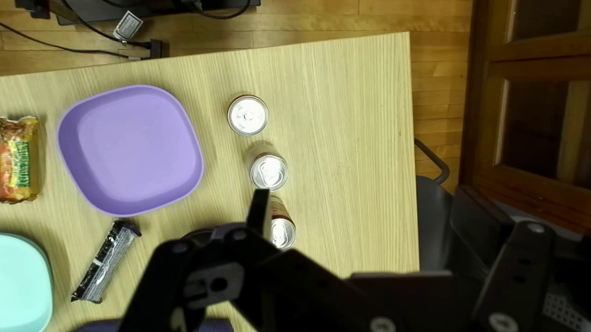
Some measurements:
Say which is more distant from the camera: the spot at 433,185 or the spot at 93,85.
the spot at 433,185

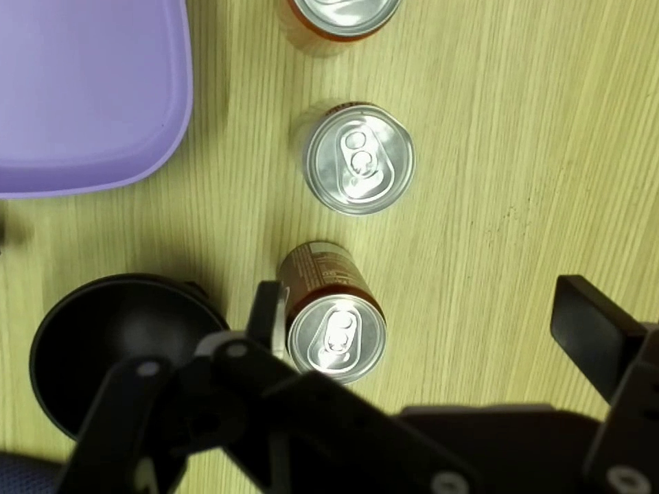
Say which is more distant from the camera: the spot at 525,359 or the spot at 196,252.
the spot at 525,359

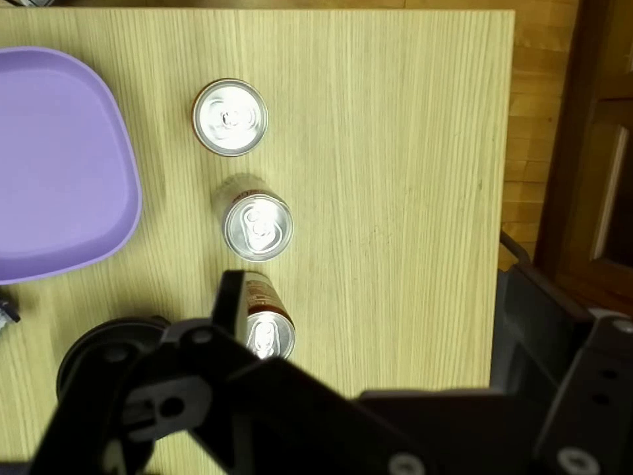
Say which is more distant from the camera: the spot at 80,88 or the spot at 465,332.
the spot at 465,332

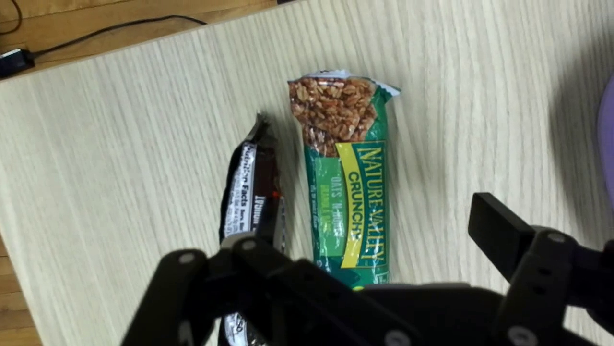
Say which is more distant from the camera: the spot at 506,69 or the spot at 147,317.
the spot at 506,69

